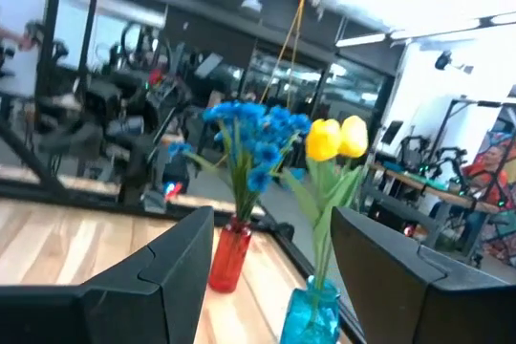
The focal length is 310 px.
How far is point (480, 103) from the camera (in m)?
3.52
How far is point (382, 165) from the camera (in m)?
3.73
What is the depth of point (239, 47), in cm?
459.6
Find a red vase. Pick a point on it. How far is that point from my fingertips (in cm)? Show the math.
Where the fingertips would meet: at (281, 221), depth ≈ 10.9 cm
Red vase: at (226, 257), depth ≈ 51.9 cm
Ahead = object depth - fingertip depth = 51.9 - 10.9 = 41.0 cm
Right of the fingertips ≈ -5.0 cm
Down from the fingertips ≈ 12.9 cm
Straight-line distance = sqrt(ahead^2 + right^2 + down^2) = sqrt(41.0^2 + (-5.0)^2 + 12.9^2) = 43.3 cm
